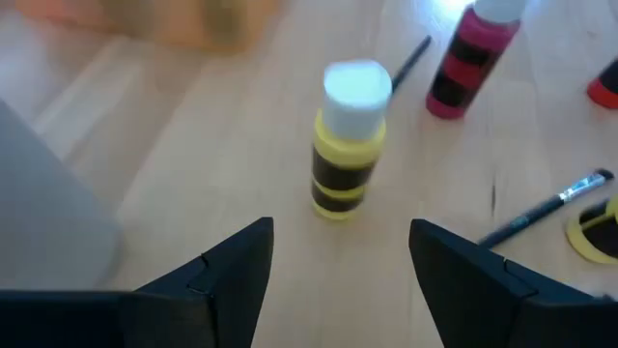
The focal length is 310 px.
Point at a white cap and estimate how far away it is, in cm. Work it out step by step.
Location: (357, 78)
Opposite edges: (325, 98), (389, 100)
Apparent span = √((389 - 325)² + (100 - 98)²) = 64 px
Physical span ≈ 2.4 cm
Distance = focal length × physical span / apparent span = 310 × 2.4 / 64 = 11.6 cm
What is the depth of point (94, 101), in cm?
24.3
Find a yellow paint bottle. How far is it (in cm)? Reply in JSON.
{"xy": [351, 126], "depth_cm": 12.5}
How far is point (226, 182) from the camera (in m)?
0.21
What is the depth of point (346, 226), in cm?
19.7
